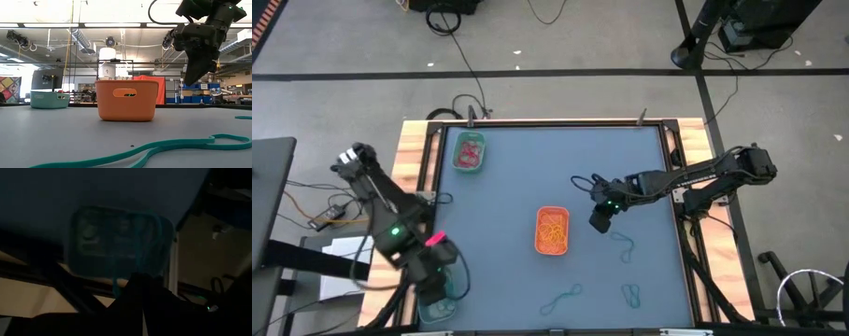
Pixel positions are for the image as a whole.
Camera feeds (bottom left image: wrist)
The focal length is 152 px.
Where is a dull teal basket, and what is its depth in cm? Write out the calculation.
Pixel: (117, 242)
Edge pixels: (115, 276), (122, 209)
Apparent size = sqrt((122 - 115)**2 + (276 - 209)**2) = 67 px
Real size ~ 10.4 cm
Depth = focal length * real size / apparent size = 152 * 10.4 / 67 = 23.6 cm
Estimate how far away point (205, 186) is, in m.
0.261
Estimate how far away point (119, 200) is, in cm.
23.9
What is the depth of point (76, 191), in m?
0.218
